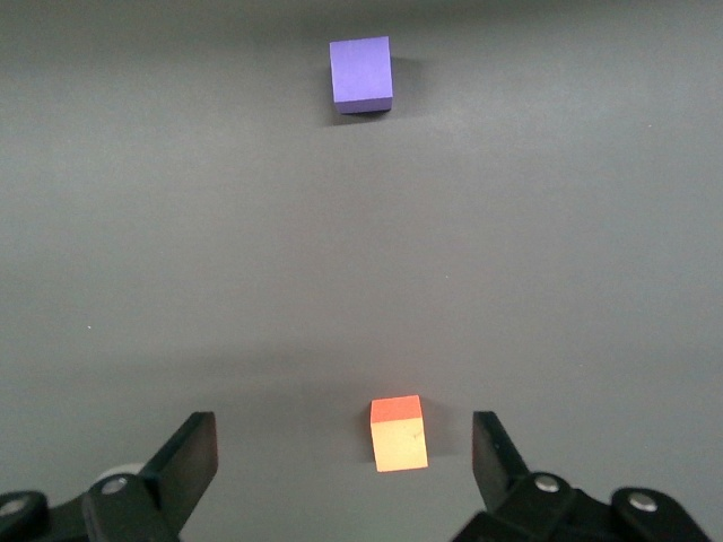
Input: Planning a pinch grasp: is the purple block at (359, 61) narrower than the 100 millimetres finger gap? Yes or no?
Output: yes
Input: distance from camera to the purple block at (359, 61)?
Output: 18 inches
